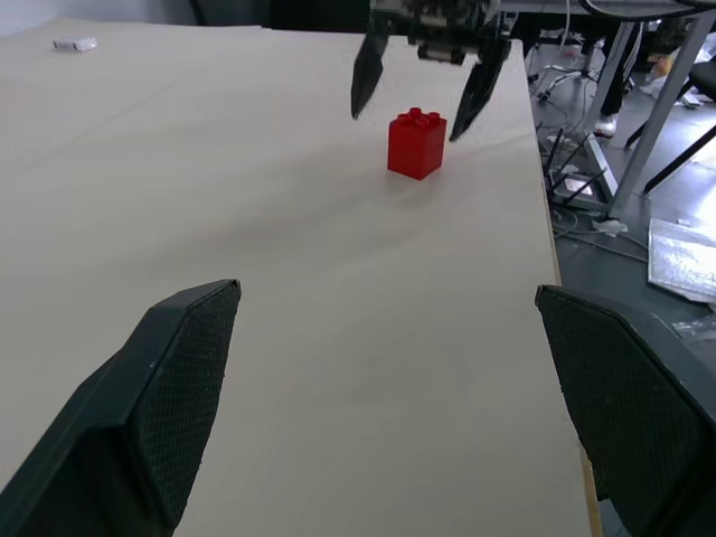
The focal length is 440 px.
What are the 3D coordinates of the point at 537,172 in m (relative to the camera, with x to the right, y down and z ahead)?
(0.138, -0.075, 0.339)

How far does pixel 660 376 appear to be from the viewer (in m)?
0.063

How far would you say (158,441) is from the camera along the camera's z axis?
0.205 ft

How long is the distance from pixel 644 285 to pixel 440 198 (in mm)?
1218

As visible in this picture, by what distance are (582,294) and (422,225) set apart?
0.203 metres

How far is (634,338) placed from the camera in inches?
2.75

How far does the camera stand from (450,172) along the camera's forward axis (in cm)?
34.4

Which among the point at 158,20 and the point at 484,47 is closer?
the point at 484,47

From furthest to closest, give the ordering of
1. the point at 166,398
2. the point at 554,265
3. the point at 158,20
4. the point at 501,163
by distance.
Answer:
the point at 158,20
the point at 501,163
the point at 554,265
the point at 166,398

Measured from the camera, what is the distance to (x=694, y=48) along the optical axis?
1.114 meters

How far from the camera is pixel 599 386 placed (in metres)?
0.077

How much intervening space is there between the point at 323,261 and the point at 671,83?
1.355 m

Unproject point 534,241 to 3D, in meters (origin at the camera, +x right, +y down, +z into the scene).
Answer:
(0.109, -0.018, 0.272)

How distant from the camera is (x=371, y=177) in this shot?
34.1 cm

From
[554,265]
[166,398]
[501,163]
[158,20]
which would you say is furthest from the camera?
[158,20]

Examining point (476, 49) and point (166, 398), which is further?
point (476, 49)

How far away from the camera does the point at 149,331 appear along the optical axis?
0.071 m

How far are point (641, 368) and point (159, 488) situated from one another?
74mm

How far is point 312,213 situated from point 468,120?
129 mm

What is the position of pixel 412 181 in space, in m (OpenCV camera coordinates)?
(0.041, -0.067, 0.335)

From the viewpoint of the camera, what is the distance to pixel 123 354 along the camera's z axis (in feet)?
0.216

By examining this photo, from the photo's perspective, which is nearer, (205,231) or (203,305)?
(203,305)

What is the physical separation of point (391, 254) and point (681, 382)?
0.680 ft
